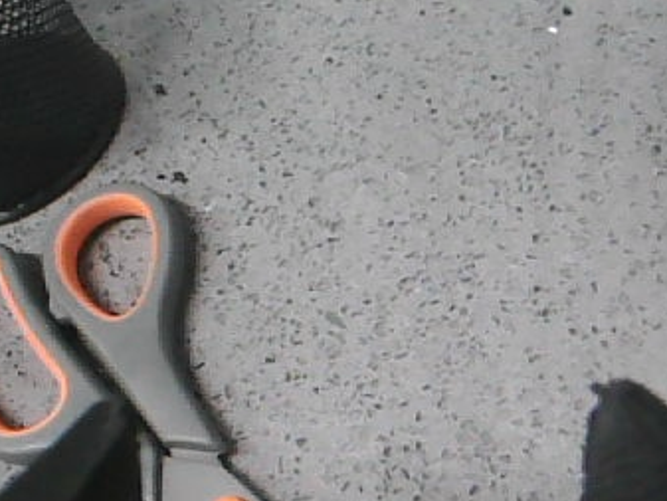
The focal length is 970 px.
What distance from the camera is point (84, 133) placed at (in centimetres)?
30.6

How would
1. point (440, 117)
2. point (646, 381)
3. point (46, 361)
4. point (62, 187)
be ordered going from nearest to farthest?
point (646, 381), point (46, 361), point (440, 117), point (62, 187)

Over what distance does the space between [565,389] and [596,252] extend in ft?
0.126

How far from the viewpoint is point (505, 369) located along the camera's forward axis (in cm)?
23.8

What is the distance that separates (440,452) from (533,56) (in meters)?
0.125

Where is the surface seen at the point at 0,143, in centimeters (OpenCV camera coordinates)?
(-9.7, -3.1, 28.7)

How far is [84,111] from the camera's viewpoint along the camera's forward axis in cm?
30.5

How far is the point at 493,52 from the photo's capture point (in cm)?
29.3

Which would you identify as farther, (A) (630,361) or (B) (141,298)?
(B) (141,298)

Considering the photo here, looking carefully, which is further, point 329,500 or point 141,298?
point 141,298

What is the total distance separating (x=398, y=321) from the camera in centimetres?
25.2

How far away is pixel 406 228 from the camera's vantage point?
0.267m

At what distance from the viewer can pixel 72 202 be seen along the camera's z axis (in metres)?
0.287

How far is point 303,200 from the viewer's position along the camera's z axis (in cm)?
28.2

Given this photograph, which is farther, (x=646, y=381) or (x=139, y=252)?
(x=139, y=252)

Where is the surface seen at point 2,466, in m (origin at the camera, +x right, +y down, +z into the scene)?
(-0.086, 0.056, 0.261)

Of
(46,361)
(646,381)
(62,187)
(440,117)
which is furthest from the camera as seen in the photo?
(62,187)

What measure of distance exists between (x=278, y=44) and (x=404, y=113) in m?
0.057

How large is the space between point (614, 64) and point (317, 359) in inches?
4.80

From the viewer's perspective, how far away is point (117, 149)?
0.312 meters

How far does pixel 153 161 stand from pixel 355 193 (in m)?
0.069

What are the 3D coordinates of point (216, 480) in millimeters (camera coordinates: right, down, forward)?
(-28, 54, 235)
